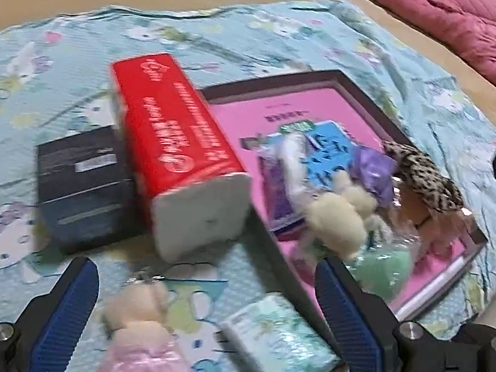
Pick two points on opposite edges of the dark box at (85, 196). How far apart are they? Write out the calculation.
Real size ≈ 9.8 cm
Edge pixels: (68, 136), (99, 246)
Apparent size = √((99 − 68)² + (246 − 136)²) = 114 px
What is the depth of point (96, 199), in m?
0.25
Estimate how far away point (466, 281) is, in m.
0.28
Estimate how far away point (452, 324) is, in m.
0.24
